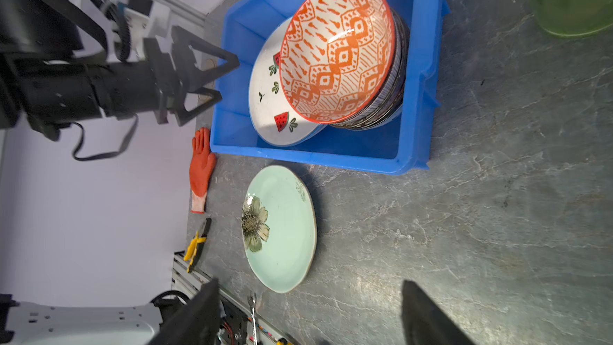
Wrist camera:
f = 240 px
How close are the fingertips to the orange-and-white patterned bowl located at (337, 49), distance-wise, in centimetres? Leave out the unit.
23.0
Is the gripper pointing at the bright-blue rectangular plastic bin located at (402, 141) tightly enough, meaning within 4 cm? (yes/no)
No.
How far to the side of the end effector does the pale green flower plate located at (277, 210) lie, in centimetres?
left 5.6
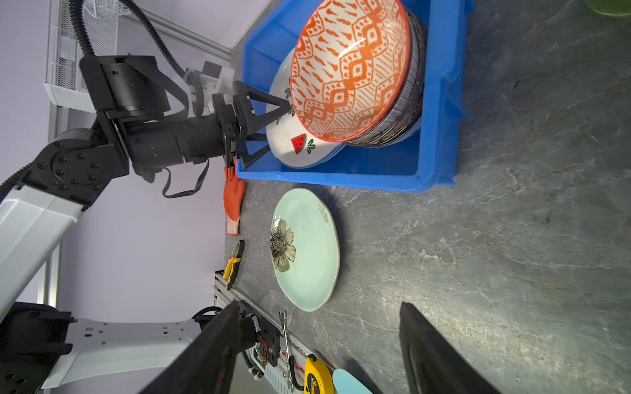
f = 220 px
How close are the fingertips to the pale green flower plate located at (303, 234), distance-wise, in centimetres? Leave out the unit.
31.9
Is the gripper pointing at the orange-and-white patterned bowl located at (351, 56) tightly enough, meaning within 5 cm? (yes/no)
No.
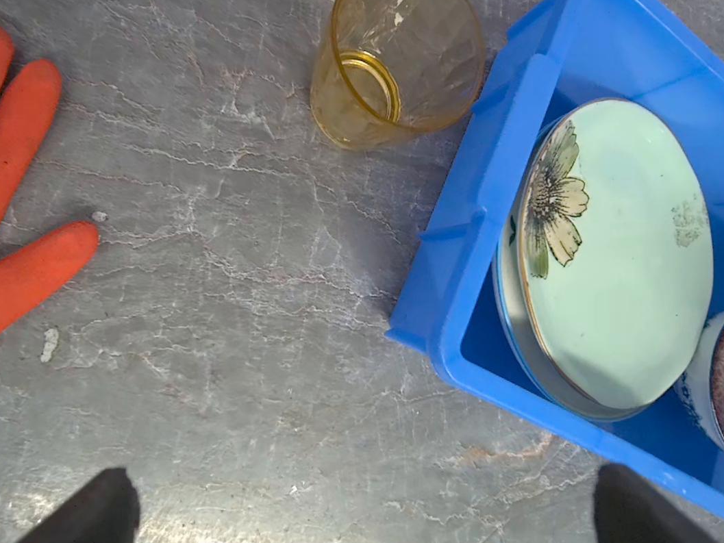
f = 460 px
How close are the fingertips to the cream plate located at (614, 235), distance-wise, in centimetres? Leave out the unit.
31.2
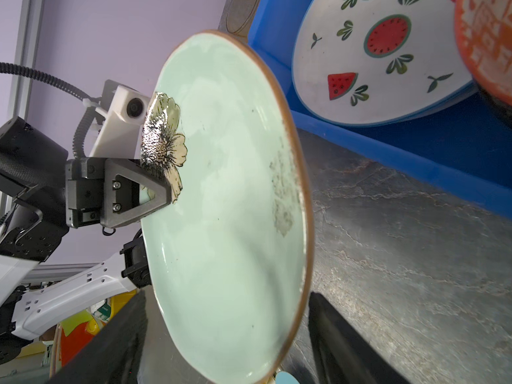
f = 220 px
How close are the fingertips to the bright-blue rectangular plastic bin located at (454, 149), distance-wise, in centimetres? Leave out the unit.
23.4
